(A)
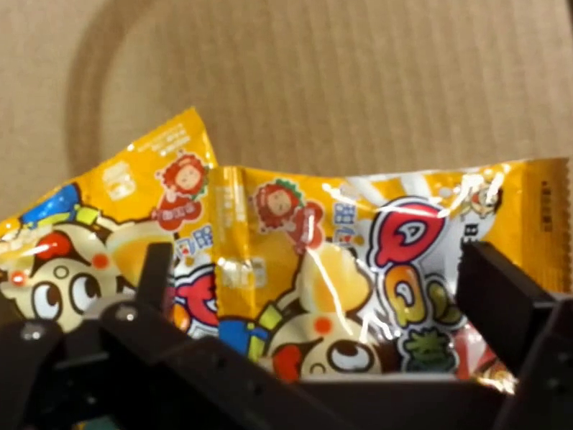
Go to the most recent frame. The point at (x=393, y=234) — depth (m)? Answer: 0.175 m.
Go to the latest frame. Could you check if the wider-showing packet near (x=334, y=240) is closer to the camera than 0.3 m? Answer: Yes.
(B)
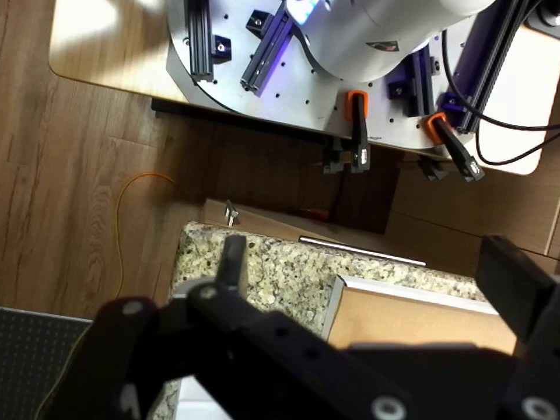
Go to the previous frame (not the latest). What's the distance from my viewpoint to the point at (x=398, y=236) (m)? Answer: 0.175 m.
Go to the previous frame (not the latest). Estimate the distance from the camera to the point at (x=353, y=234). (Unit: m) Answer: 0.175 m.
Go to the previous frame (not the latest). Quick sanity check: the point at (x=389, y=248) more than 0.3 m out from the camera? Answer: No.
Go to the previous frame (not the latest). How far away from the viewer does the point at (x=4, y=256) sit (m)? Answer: 0.172 m.
